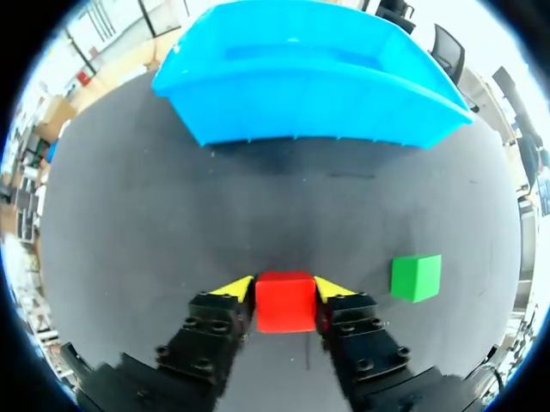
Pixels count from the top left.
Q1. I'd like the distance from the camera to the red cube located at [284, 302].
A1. Close to 8.2 cm.

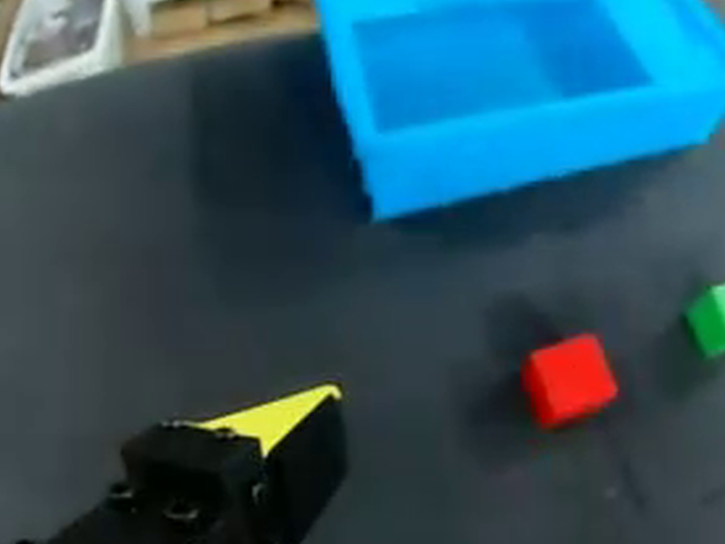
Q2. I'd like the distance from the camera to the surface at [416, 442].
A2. Close to 24.1 cm.

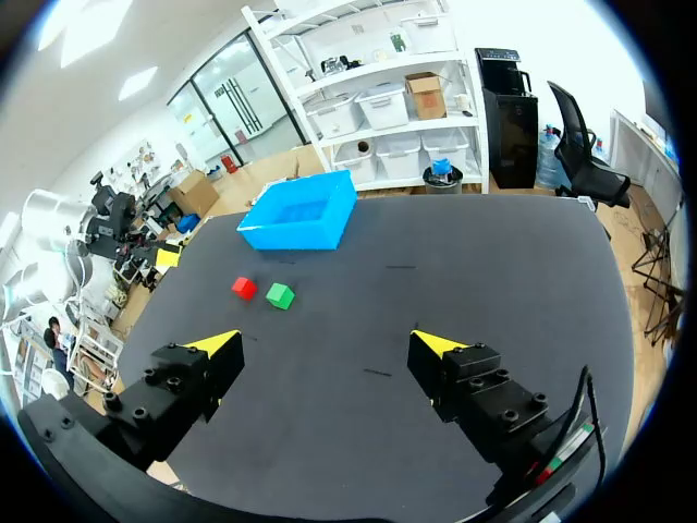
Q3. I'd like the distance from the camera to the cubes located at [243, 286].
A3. Close to 40.4 cm.

